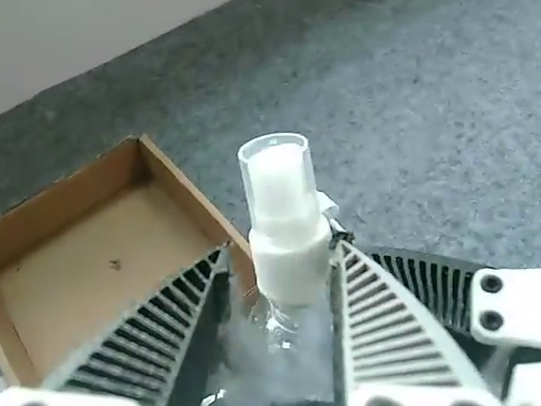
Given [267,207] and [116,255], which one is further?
[116,255]

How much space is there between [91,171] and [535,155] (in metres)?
0.340

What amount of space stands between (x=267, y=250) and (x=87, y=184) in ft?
0.872

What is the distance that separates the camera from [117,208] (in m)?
0.374

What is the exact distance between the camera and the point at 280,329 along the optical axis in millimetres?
142

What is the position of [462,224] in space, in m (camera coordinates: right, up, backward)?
(0.137, -0.015, -0.356)

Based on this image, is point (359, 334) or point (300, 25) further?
point (300, 25)

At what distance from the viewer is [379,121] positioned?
417 millimetres

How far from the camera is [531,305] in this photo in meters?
0.126

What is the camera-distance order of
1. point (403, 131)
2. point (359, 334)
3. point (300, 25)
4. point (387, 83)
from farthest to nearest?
point (300, 25) → point (387, 83) → point (403, 131) → point (359, 334)

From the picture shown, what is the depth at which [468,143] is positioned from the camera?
0.398m

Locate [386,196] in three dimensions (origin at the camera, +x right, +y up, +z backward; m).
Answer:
(0.087, 0.005, -0.372)

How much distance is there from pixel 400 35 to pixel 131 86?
26.8cm

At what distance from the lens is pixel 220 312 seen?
0.127 meters

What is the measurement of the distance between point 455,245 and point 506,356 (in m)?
0.228

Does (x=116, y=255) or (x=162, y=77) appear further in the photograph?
(x=162, y=77)

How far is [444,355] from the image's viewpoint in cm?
9.0

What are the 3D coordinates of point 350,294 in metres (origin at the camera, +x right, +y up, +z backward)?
(0.018, -0.020, -0.110)

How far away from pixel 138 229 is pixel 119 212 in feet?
0.078

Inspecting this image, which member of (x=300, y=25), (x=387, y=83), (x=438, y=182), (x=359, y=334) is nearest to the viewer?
(x=359, y=334)

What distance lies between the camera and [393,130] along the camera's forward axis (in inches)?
16.16

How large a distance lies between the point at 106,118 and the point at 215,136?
10.7cm

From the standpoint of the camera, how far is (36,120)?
436 mm
